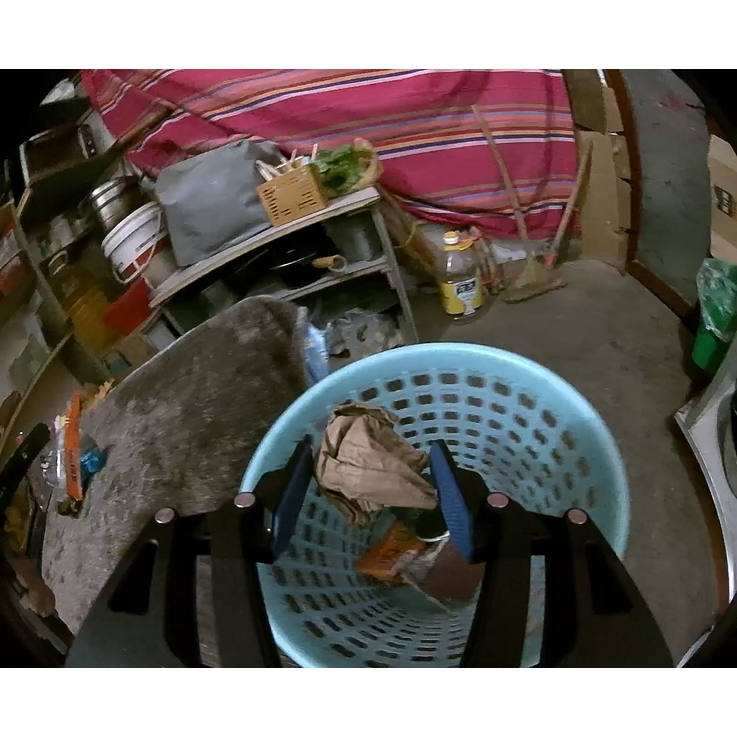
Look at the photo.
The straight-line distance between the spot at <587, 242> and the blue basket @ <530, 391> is 1419 millimetres.
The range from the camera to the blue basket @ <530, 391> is 185 millimetres.
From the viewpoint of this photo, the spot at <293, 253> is 749 millimetres away.
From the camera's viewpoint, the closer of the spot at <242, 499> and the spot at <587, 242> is the spot at <242, 499>.
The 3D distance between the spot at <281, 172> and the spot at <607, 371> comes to 1128 millimetres.
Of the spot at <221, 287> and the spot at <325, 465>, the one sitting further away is the spot at <221, 287>.
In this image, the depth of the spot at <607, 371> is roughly 668 millimetres.
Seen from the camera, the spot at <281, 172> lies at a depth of 593 millimetres.
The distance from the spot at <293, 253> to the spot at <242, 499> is 798 millimetres.
